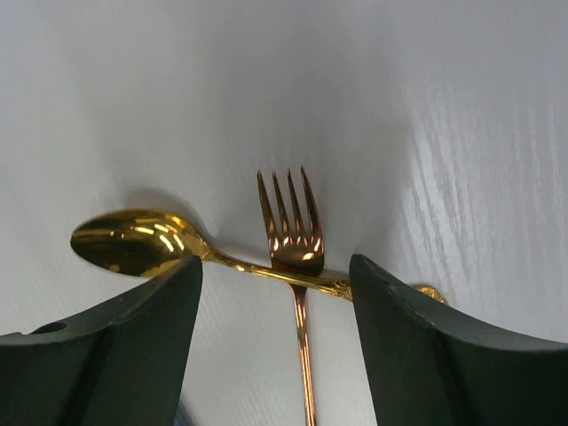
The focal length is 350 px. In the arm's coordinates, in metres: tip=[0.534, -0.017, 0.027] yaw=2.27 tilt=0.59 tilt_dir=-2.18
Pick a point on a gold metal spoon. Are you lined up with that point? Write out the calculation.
Gold metal spoon: at (134, 242)
Where the gripper would land: (275, 262)
Offset right in the image ≈ -0.056 m
Offset up in the image ≈ 0.011 m
Image right, in the arm's axes = (cos(yaw), sin(yaw)) = (cos(2.27), sin(2.27)) = (-0.644, 0.765)
Image up, in the arm's axes = (-sin(yaw), cos(yaw)) = (-0.765, -0.644)
Move = offset right * image right + offset up * image up = -0.056 * (-0.644, 0.765) + 0.011 * (-0.765, -0.644) = (0.028, -0.050) m
New position = tip + move = (0.534, -0.017) + (0.028, -0.050) = (0.562, -0.067) m
Distance to move = sqrt(0.028^2 + (-0.050)^2) = 0.057 m
Lined up (within 0.02 m)? 0.057 >= 0.02, so no
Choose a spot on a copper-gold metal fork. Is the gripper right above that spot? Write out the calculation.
Copper-gold metal fork: at (298, 256)
Where the gripper would land: (275, 262)
Offset right in the image ≈ 0.010 m
Offset up in the image ≈ 0.004 m
Image right, in the arm's axes = (cos(yaw), sin(yaw)) = (cos(2.27), sin(2.27)) = (-0.644, 0.765)
Image up, in the arm's axes = (-sin(yaw), cos(yaw)) = (-0.765, -0.644)
Move = offset right * image right + offset up * image up = 0.010 * (-0.644, 0.765) + 0.004 * (-0.765, -0.644) = (-0.010, 0.005) m
New position = tip + move = (0.534, -0.017) + (-0.010, 0.005) = (0.524, -0.012) m
Distance to move = sqrt((-0.010)^2 + 0.005^2) = 0.011 m
Lined up (within 0.02 m)? 0.011 < 0.02, so yes
